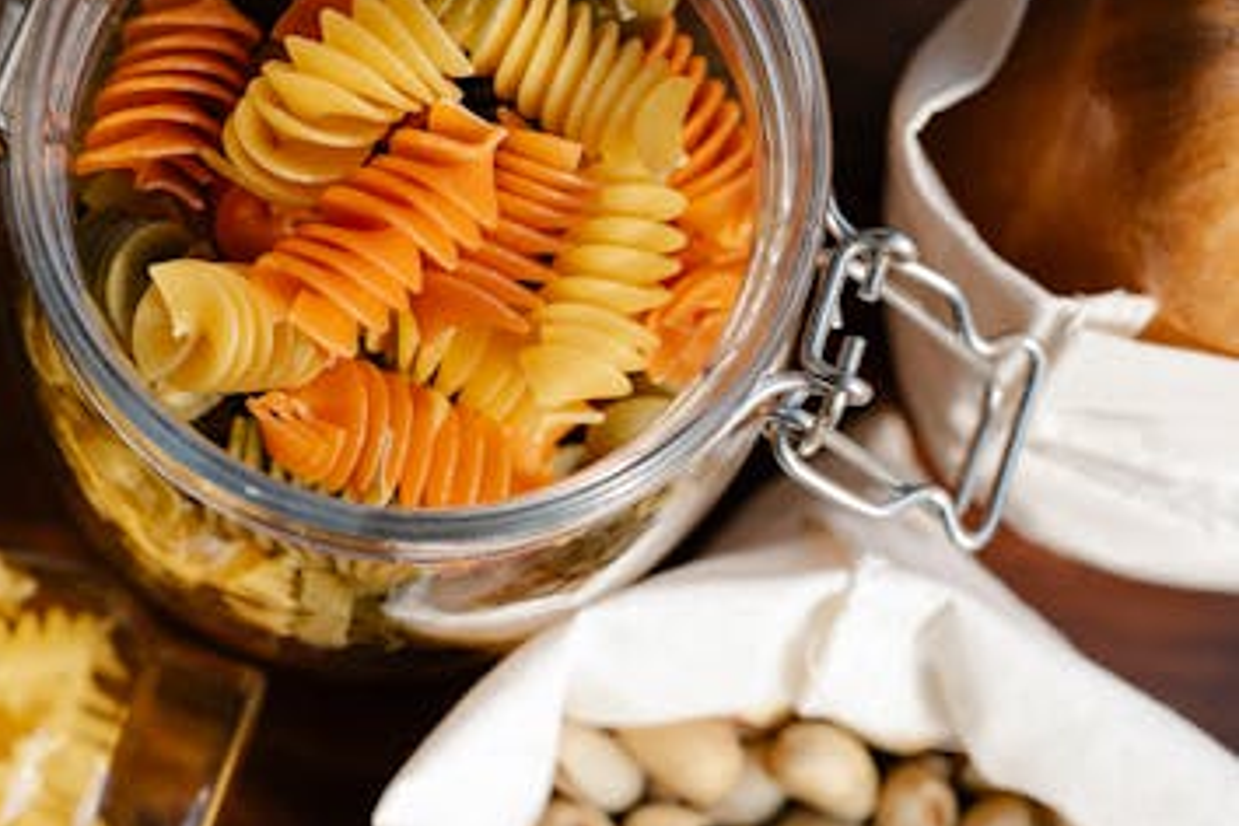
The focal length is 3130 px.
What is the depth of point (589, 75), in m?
0.356
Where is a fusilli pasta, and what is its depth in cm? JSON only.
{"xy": [390, 439], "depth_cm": 34.8}
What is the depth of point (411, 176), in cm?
34.6
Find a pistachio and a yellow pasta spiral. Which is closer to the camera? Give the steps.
Pistachio: at (691, 757), depth ~ 41.7 cm
Yellow pasta spiral: at (607, 288), depth ~ 34.8 cm
Depths: 34.8 < 41.7
Closer to the camera: yellow pasta spiral
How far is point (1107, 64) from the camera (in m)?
0.366
